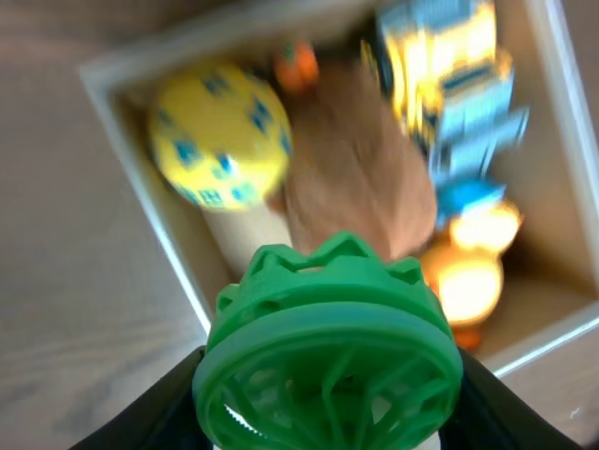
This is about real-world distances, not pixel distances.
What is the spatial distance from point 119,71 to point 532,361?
13.98 inches

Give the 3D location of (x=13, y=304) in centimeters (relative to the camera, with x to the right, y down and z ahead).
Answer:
(-17.2, 4.8, 25.2)

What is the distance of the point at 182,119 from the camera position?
0.17 m

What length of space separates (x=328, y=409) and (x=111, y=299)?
0.22 m

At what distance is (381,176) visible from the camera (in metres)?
0.19

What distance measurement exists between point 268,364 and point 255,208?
19.4 cm

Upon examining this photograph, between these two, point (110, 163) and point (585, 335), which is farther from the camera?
point (585, 335)

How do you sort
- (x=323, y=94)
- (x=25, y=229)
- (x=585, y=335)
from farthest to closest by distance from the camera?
(x=585, y=335) → (x=25, y=229) → (x=323, y=94)

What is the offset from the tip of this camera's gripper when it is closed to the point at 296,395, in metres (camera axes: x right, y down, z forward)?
(-0.005, -0.002, -0.020)

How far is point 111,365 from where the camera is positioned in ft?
0.87

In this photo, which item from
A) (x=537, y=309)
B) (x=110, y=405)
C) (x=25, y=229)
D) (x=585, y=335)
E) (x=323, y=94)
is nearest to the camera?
(x=323, y=94)

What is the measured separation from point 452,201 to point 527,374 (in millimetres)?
180

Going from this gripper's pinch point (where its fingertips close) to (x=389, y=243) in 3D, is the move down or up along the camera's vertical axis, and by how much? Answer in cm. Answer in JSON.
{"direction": "up", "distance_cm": 2.5}

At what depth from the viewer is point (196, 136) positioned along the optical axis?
169mm

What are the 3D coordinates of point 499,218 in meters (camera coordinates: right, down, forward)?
(0.116, -0.004, 0.228)

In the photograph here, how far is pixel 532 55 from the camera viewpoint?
0.20 m

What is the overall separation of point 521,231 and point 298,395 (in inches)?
9.03

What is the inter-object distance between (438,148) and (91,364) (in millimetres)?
247

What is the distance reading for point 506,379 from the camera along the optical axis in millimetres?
307

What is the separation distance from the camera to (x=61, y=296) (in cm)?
25.5

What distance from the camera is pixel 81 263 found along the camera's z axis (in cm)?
25.4

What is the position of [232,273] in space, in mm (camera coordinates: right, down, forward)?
(-43, 31, 264)

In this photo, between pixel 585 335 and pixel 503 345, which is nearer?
pixel 503 345

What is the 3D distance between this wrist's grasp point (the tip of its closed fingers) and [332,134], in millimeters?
126

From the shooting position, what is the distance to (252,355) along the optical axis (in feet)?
0.23

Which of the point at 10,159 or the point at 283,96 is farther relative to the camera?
the point at 10,159

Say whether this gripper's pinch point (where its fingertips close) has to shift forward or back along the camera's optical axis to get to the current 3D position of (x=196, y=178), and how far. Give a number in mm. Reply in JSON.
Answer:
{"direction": "forward", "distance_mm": 80}
